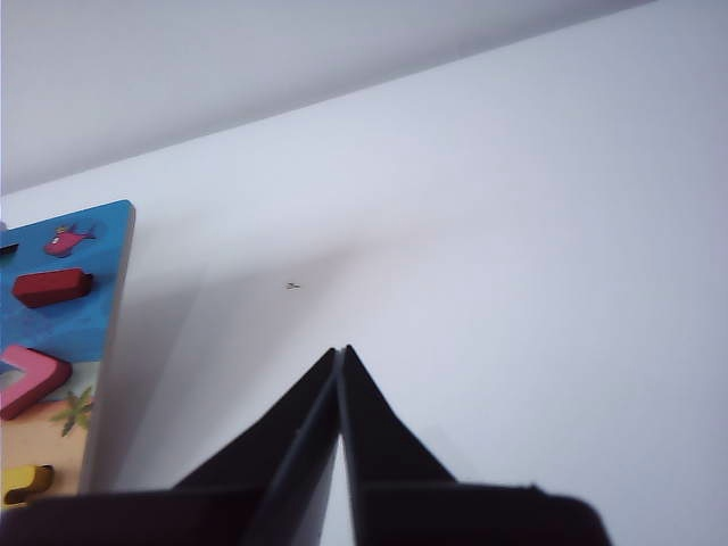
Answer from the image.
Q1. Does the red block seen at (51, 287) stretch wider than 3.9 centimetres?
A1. no

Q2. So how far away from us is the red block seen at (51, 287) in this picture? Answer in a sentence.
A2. In camera coordinates, the red block seen at (51, 287) has a depth of 25.7 centimetres.

